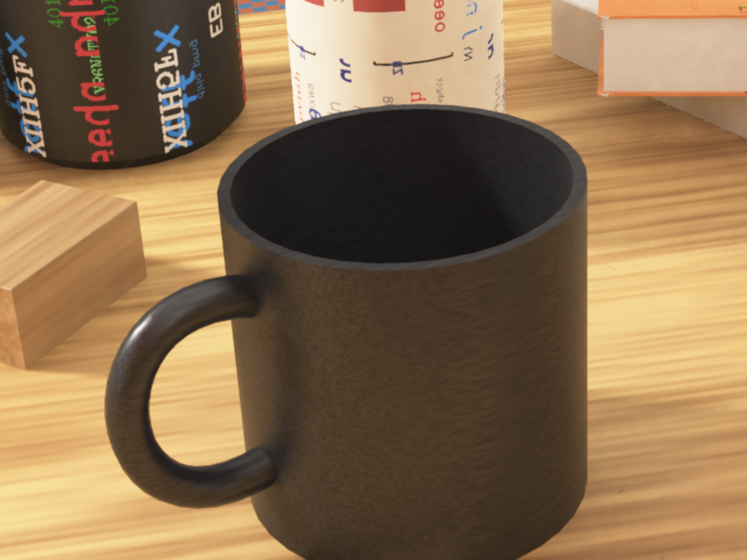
[request] depth from camera for the spot at pixel (695, 52)
[reply] About 23.0 inches
[request] How far from the camera would you say the mug at (388, 354) is?
[reply] About 15.5 inches
[request] dist the mug at (388, 354) to the spot at pixel (173, 498)?
[reply] About 2.5 inches
[request] distance from camera to the block at (62, 264)?
[reply] About 20.4 inches
[request] Checking: how far is the spot at pixel (173, 498) from my camera right now?
[reply] About 16.4 inches
